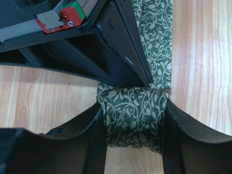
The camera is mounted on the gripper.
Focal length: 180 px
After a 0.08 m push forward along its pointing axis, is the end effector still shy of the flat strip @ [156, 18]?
no
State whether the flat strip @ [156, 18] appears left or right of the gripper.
right
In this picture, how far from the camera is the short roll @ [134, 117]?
0.112 m
